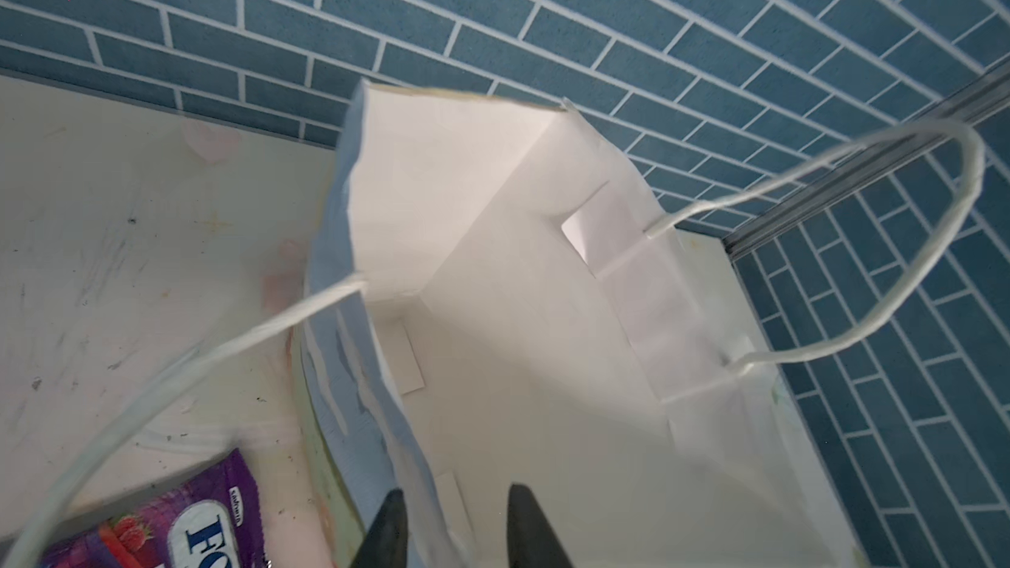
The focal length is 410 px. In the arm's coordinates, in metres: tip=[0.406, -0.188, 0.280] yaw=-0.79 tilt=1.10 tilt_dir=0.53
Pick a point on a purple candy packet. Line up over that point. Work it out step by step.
Purple candy packet: pixel (185, 547)
Where the gripper would land: (442, 496)
Error right in the picture ≈ -0.071 m
Error up in the picture ≈ -0.012 m
Picture right, in the arm's axes = (cos(yaw), sin(yaw)) = (cos(-0.79), sin(-0.79)) = (0.704, -0.710)
Picture up, in the arm's axes = (-sin(yaw), cos(yaw)) = (0.710, 0.704)
Move = error right × picture right + error up × picture up = -0.071 × (0.704, -0.710) + (-0.012) × (0.710, 0.704) = (-0.059, 0.042) m
Target = tip + move = (0.406, -0.188) + (-0.059, 0.042) = (0.347, -0.146) m
Length of the move = √((-0.059)² + 0.042²) = 0.072 m
Already lined up (within 0.02 m)? 0.072 ≥ 0.02, so no
